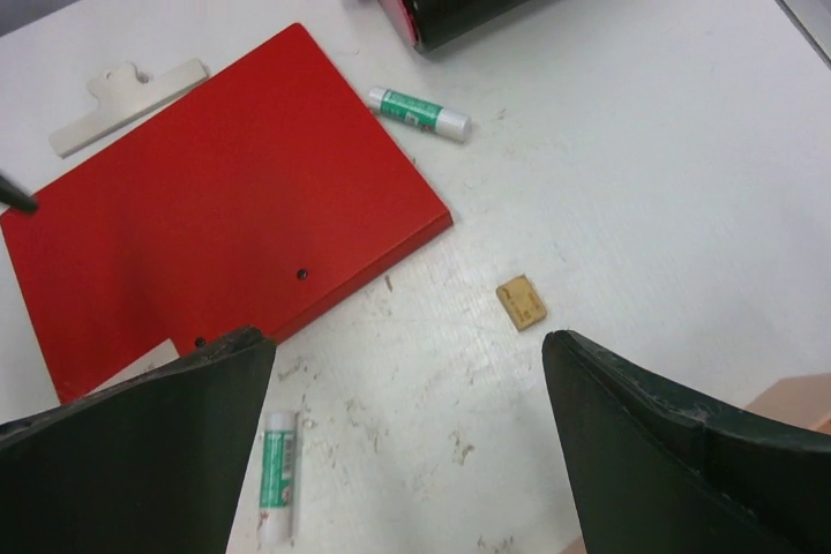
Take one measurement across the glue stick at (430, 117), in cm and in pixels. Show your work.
True size ~ 8.5 cm
Edge pixels: (367, 96), (470, 130)
Size in the image = sqrt((470 - 367)**2 + (130 - 96)**2) = 108 px
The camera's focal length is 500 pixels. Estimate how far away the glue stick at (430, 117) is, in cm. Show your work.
Distance from the camera = focal length * true size / size in the image = 500 * 8.5 / 108 = 39.4 cm
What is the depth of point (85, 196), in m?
0.410
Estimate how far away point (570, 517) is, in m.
0.309
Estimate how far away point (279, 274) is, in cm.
36.0
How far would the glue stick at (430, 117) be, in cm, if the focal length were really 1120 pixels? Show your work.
Distance from the camera = focal length * true size / size in the image = 1120 * 8.5 / 108 = 88.1 cm
